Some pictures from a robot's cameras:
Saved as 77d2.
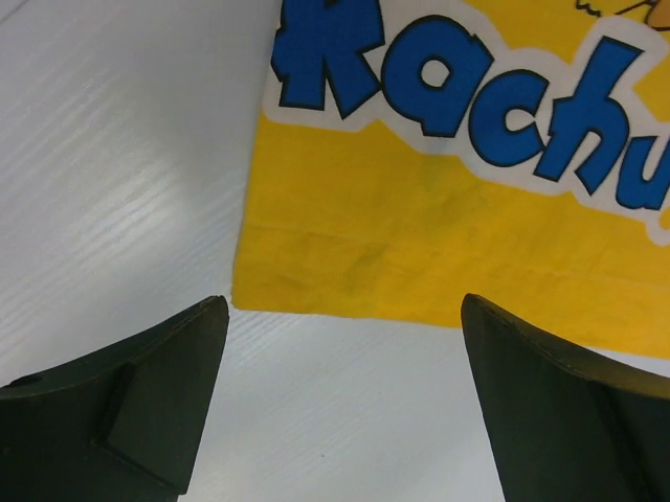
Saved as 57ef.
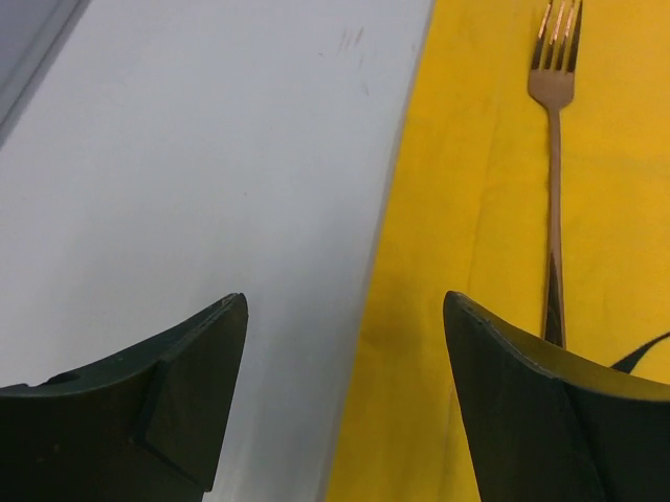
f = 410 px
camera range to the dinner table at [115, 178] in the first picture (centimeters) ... 16.8
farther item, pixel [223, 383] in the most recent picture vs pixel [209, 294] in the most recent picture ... pixel [209, 294] in the most recent picture
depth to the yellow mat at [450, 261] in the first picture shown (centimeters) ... 21.8
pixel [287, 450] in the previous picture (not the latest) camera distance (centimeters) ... 25.8
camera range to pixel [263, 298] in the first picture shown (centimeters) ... 20.6
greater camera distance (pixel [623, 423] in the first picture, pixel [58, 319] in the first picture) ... pixel [58, 319] in the first picture
